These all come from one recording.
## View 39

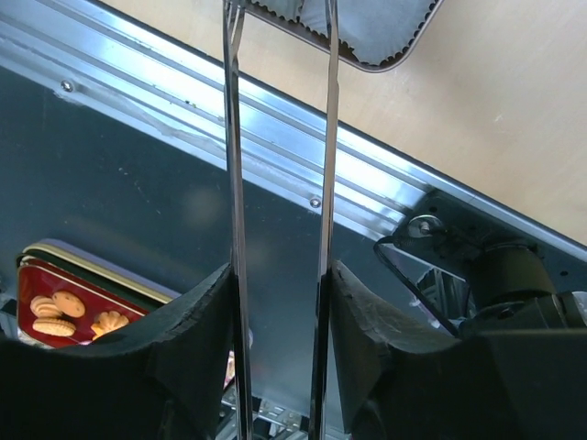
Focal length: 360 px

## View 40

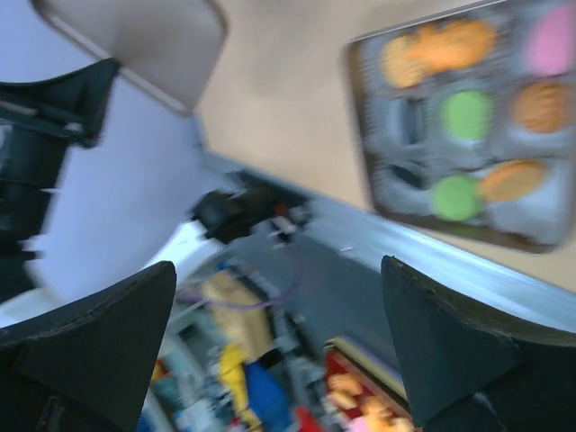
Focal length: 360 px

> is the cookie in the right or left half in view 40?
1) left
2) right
2)
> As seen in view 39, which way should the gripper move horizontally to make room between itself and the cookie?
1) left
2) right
2)
